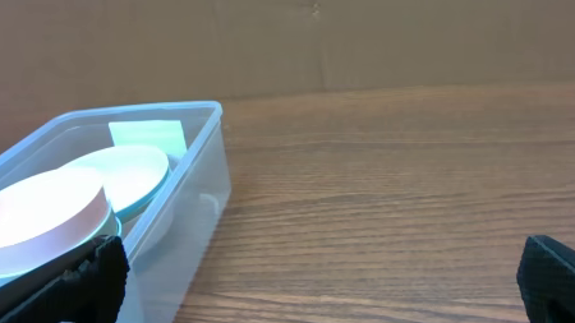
the container @ x=169, y=232 from gripper fingertips ... 0.228 metres
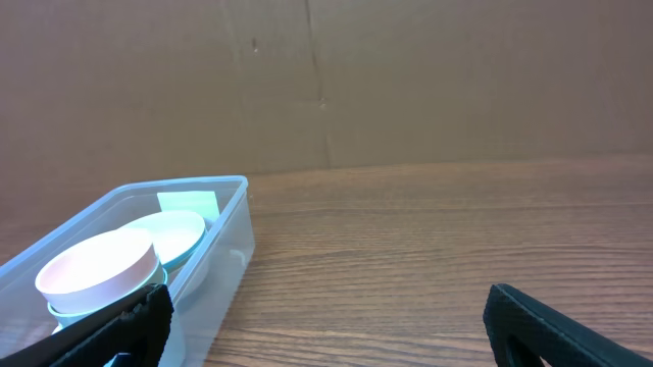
the pink cup @ x=94, y=273 from gripper fingertips ... 0.207 metres
